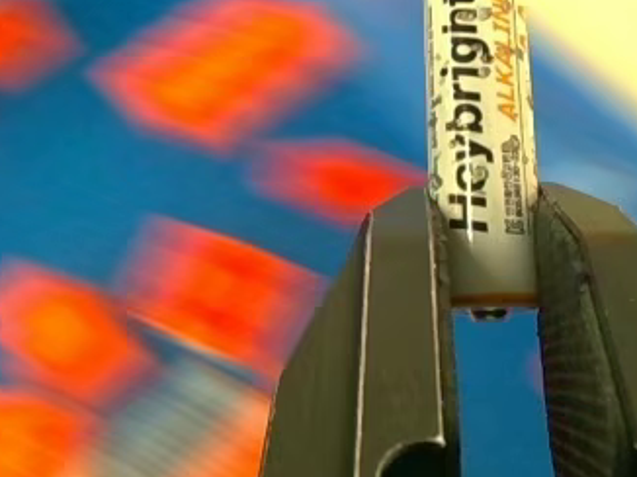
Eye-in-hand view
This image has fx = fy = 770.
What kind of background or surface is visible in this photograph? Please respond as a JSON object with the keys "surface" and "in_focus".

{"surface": "plain blue surface", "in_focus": false}

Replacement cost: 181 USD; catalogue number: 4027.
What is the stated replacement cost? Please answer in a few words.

181 USD

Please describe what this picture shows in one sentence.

A gripper holds a white Heybright alkaline battery between its two jaws, with blurred red and orange shapes on a blue background behind it.

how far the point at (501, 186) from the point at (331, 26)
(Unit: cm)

14.4 centimetres

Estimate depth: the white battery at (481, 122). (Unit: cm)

9.6 centimetres

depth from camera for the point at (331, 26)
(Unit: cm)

22.4 centimetres

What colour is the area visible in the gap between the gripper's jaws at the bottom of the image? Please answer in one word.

Blue

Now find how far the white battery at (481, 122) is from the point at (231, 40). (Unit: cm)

14.7 centimetres

